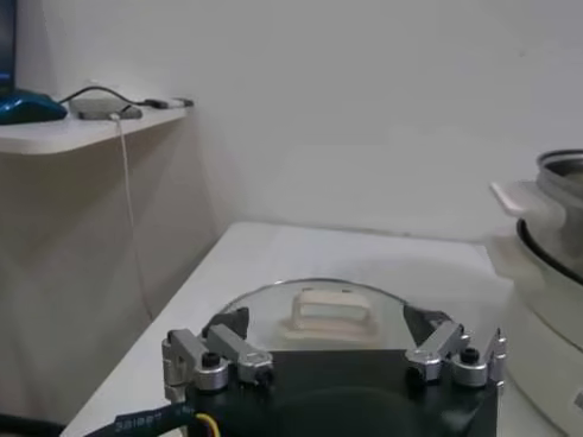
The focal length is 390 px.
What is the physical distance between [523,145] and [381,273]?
326mm

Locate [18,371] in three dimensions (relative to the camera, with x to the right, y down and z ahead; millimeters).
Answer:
(-724, 404, 1052)

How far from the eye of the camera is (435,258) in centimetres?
63.9

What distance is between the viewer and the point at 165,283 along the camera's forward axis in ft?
2.83

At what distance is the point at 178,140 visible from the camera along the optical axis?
0.75m

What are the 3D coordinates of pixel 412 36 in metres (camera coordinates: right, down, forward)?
(0.192, -0.289, 0.610)

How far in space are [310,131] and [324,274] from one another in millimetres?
263

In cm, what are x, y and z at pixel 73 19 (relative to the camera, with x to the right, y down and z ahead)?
(-39.1, -35.6, 71.2)

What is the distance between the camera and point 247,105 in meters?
0.70

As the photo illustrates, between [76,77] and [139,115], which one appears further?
[76,77]

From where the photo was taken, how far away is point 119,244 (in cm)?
84.9

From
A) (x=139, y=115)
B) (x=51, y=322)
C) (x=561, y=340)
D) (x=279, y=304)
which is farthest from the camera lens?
(x=51, y=322)

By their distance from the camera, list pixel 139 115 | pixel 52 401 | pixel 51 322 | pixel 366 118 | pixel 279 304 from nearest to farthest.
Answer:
pixel 279 304 → pixel 139 115 → pixel 366 118 → pixel 51 322 → pixel 52 401

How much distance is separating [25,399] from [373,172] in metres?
1.12

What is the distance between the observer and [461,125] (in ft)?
2.10

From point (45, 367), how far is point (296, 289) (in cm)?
86.0

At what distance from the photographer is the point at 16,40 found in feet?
2.35

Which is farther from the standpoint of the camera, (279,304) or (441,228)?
(441,228)

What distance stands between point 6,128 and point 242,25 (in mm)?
385

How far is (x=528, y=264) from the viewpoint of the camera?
34.5 centimetres

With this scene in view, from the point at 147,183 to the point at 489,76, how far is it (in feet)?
2.12

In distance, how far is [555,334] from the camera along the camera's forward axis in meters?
0.33

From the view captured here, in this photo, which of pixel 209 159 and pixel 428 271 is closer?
pixel 428 271
